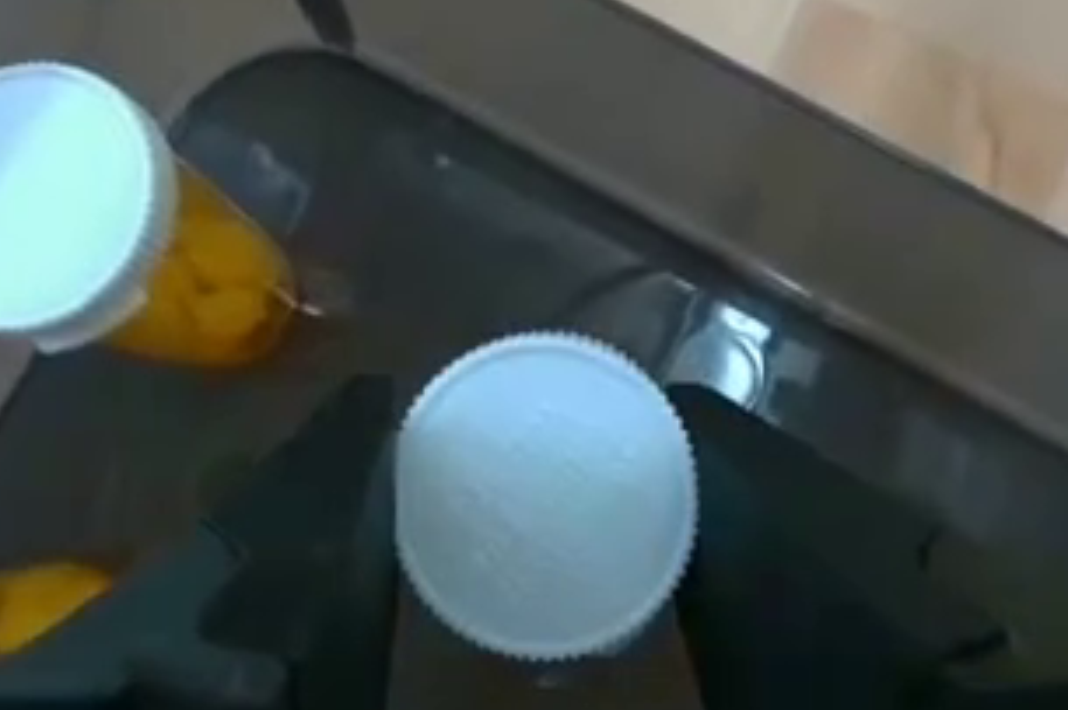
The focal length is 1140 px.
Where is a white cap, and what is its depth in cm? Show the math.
Location: (548, 487)
Edge pixels: (546, 334), (546, 659)
Size in the image = 659 - 334 = 325 px
Physical size ≈ 2.8 cm
Distance = focal length × physical size / size in the image = 1140 × 2.8 / 325 = 9.8 cm
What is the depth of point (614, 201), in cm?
16.7
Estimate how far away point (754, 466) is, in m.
0.09
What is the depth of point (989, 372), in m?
0.15
